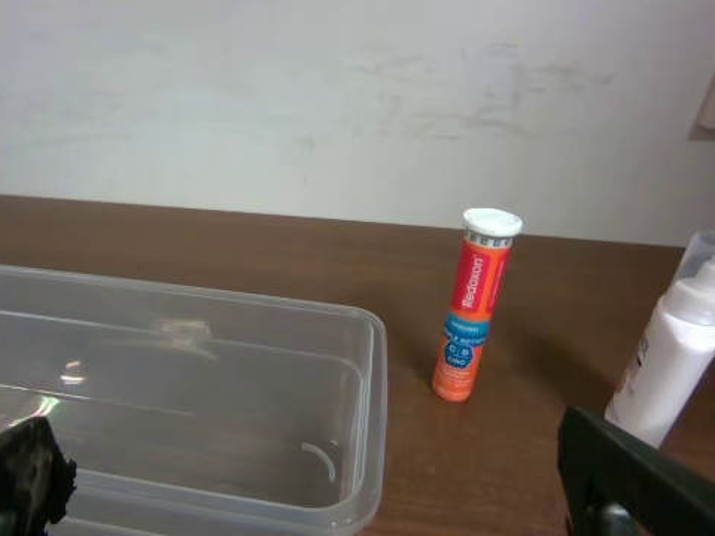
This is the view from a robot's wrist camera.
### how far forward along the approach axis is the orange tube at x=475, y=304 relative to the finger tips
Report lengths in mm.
Approx. 200 mm.

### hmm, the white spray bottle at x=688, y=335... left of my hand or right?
The white spray bottle at x=688, y=335? right.

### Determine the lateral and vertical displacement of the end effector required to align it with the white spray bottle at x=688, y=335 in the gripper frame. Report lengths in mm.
Move 217 mm right and 71 mm down.

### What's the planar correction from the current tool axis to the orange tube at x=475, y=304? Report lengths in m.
Move 0.119 m right and 0.079 m down.

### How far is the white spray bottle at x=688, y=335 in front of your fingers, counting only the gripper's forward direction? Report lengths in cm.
It's 15.0 cm.

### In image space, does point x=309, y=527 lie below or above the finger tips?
In the photo, point x=309, y=527 is below the finger tips.

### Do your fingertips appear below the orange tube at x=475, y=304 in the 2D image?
Yes.

